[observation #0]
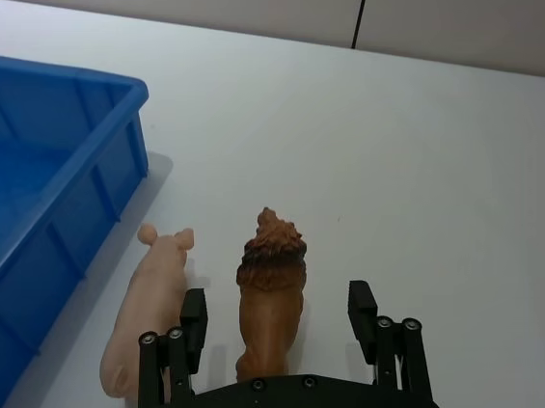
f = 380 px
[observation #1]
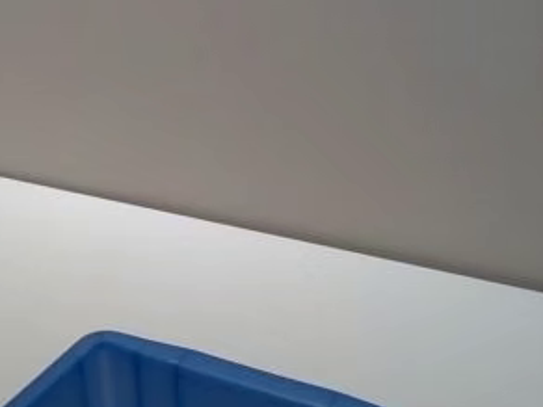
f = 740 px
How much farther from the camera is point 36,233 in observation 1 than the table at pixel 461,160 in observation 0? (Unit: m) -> 0.247 metres
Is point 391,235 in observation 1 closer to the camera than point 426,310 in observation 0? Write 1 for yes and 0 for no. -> 0
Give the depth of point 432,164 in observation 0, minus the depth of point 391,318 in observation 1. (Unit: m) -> -0.161 metres
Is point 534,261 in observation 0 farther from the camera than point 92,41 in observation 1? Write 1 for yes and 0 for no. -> 0
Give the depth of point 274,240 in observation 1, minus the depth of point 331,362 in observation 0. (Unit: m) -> 0.381 metres
